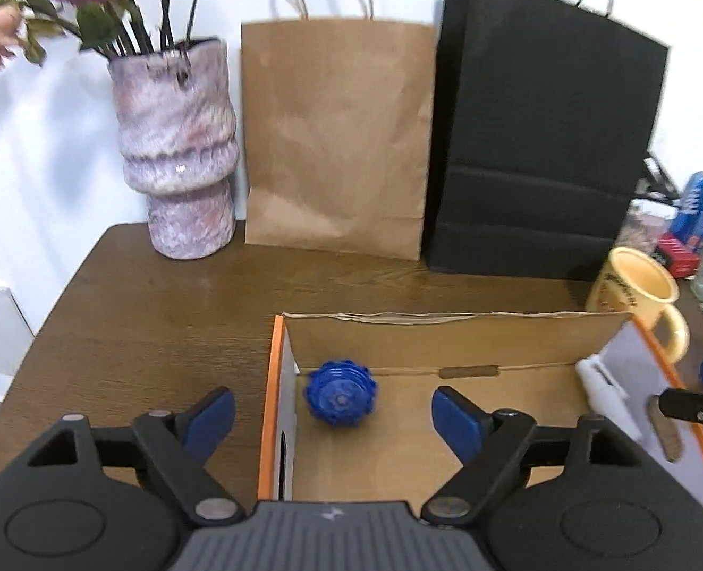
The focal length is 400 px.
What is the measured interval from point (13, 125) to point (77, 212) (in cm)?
18.6

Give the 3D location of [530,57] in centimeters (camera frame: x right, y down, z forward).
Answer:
(17.2, -21.7, 30.4)

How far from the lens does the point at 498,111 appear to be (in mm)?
341

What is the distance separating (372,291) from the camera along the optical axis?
417 mm

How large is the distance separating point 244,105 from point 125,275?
0.782 feet

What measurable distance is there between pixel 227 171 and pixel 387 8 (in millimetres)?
255

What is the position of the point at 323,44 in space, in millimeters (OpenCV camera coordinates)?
(-25, -243, 347)

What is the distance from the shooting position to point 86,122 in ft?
1.365

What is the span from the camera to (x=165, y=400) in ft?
0.958

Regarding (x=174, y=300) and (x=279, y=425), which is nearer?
(x=279, y=425)

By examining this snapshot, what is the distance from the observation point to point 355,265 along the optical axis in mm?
447

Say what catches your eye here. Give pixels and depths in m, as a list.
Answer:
- mottled vase (177,154): 0.344 m
- cardboard box (448,324): 0.299 m
- black bag (544,138): 0.353 m
- brown paper bag (337,138): 0.397 m

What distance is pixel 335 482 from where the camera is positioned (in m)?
0.253

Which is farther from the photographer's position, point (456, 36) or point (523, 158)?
point (523, 158)

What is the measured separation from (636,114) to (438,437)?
395 millimetres

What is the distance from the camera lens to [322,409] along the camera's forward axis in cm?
28.1

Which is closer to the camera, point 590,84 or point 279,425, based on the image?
point 279,425

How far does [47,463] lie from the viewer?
65mm
